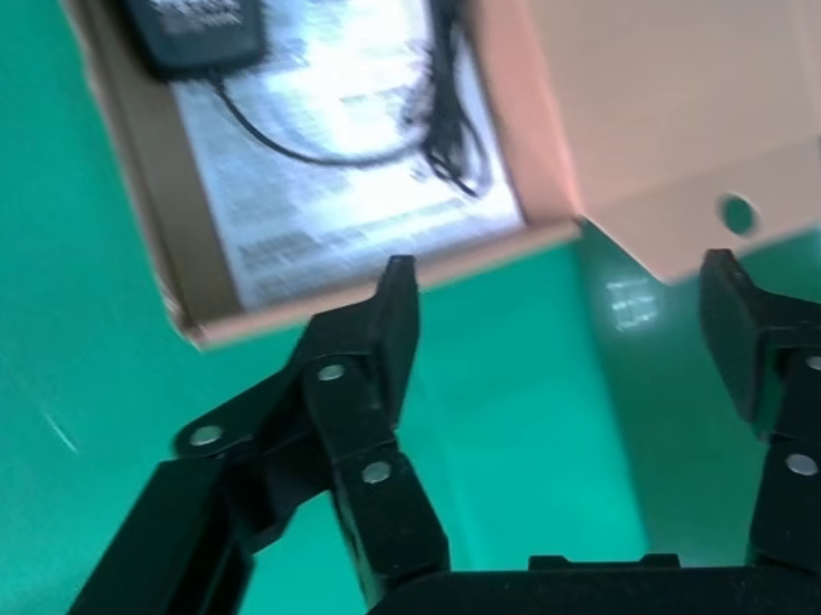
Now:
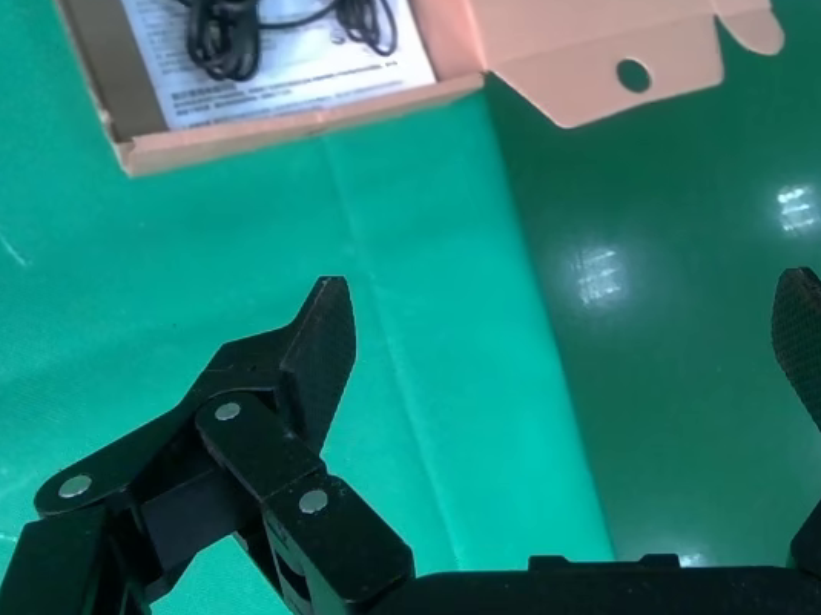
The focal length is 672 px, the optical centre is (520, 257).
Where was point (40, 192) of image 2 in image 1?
[95, 367]
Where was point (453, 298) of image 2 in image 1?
[530, 453]
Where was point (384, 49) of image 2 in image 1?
[471, 186]
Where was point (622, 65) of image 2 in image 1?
[725, 203]
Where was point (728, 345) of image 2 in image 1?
hidden
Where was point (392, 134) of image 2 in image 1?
[471, 275]
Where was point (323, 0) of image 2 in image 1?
[408, 133]
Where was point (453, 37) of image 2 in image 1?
[544, 177]
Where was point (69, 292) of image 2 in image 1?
[122, 478]
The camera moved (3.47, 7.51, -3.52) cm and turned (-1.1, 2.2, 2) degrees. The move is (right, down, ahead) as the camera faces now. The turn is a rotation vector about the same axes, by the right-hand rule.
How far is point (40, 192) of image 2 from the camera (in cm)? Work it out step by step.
In image 1: (95, 367)
Lens distortion: small
With the camera's turn undone = (95, 367) rotated by (1.1, -2.2, -2) degrees = (63, 372)
Disparity in y = 372 − 192 = 180 px
Pixels from centre = 372 − 257 = 115 px
Depth = (focal length × move down − pixels from centre × move ahead) / disparity = (672 × 7.51 − 115 × (-3.52)) / 180 = (5046.72 − (-404.8)) / 180 = 5451.52 / 180 = 30.3 cm
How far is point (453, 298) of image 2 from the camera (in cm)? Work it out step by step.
In image 1: (530, 453)
Lens distortion: small
With the camera's turn undone = (530, 453) rotated by (1.1, -2.2, -2) degrees = (511, 439)
Disparity in y = 439 − 298 = 141 px
Pixels from centre = 439 − 257 = 182 px
Depth = (focal length × move down − pixels from centre × move ahead) / disparity = (672 × 7.51 − 182 × (-3.52)) / 141 = (5046.72 − (-640.64)) / 141 = 5687.36 / 141 = 40.3 cm
